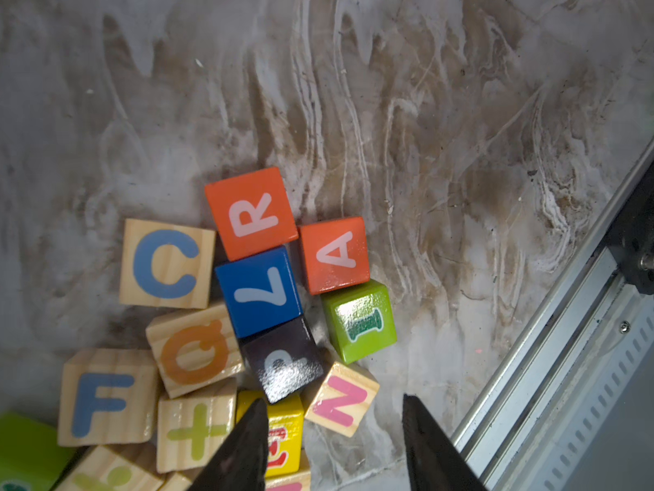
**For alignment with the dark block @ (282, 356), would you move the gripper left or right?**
Left.

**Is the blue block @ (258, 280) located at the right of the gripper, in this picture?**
No.

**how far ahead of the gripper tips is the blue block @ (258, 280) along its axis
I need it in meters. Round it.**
0.04 m.

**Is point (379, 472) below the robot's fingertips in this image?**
Yes.

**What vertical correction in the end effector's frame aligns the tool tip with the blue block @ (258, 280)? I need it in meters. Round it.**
0.03 m up.

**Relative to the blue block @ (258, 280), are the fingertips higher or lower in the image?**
Lower.

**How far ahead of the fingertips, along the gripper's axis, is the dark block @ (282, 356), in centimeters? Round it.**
3 cm.

